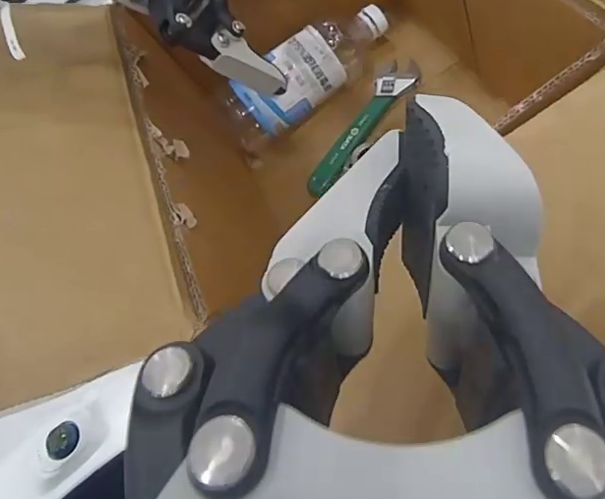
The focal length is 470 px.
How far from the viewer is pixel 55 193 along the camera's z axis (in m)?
0.260

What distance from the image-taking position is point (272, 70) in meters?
0.295

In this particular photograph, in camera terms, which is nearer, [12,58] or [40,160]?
[40,160]

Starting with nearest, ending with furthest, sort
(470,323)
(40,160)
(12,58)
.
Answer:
(470,323), (40,160), (12,58)

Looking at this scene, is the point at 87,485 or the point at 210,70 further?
the point at 87,485

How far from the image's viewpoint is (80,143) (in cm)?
28.1

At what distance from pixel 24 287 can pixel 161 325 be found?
61 millimetres

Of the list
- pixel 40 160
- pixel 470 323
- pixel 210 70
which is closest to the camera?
pixel 470 323

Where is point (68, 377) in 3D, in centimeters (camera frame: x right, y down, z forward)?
(-8.9, 4.7, 21.7)

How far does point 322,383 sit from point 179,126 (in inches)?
11.27

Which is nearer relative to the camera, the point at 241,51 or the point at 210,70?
the point at 241,51

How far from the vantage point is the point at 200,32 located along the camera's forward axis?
0.911 feet

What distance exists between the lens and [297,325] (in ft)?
0.268

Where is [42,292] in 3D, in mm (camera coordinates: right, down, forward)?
(-109, 16, 232)

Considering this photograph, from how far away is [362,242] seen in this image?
9.5 cm

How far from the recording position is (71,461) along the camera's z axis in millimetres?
742

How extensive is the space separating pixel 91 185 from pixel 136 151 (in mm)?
30

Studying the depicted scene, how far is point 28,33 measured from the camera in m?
0.333

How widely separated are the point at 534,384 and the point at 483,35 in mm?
327

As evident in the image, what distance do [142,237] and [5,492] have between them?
28.21 inches

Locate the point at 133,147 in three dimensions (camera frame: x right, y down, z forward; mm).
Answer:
(-97, -58, 284)

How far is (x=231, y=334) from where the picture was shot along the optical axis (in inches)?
3.27

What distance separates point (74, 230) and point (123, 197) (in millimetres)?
27
